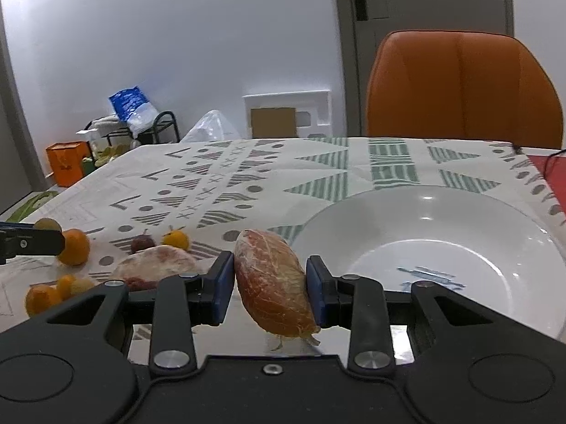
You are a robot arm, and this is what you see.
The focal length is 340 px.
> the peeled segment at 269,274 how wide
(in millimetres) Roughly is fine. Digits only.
24
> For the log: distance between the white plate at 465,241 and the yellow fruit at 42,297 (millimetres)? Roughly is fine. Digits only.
367
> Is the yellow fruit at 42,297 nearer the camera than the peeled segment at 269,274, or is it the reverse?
peeled segment
